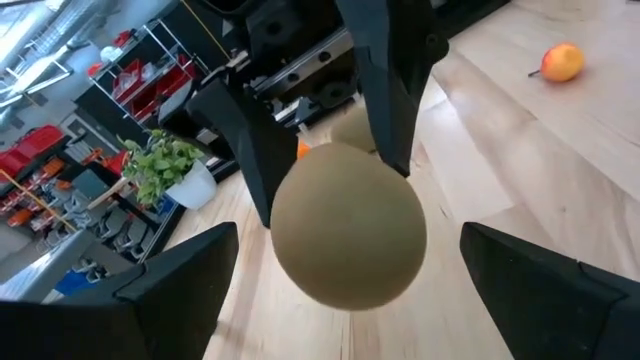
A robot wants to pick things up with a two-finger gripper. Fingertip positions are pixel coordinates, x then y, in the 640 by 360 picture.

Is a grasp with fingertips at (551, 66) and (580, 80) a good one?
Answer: Yes

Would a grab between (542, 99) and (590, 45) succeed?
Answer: Yes

